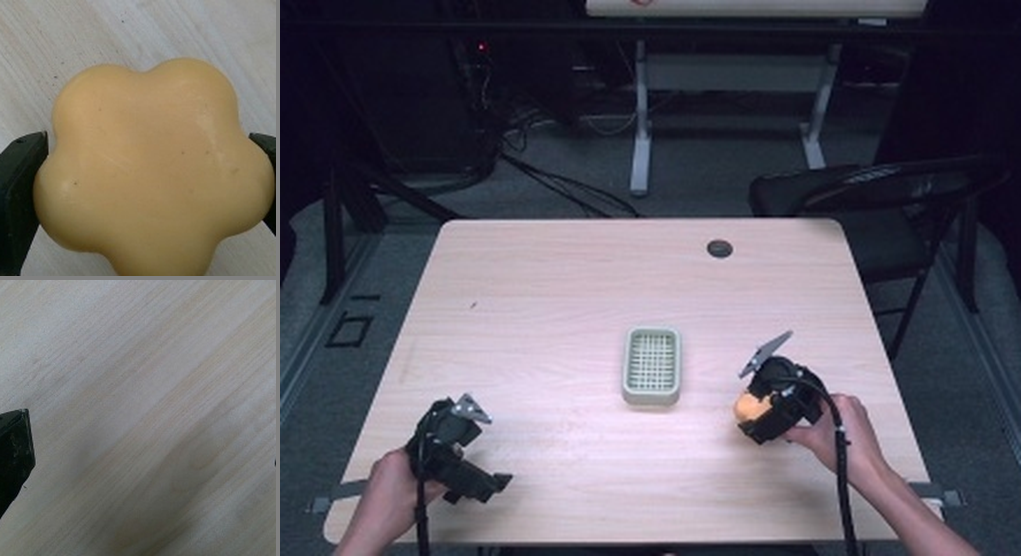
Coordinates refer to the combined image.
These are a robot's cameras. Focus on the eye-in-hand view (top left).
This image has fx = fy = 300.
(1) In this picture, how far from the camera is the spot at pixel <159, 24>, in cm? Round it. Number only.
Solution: 15
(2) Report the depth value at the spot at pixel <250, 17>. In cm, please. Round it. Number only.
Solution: 16
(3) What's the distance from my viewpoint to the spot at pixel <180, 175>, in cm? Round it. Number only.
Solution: 7
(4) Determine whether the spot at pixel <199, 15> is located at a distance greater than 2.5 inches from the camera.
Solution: yes
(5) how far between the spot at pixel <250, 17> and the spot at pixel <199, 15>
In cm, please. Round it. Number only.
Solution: 3
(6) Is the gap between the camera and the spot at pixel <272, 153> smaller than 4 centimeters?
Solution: no
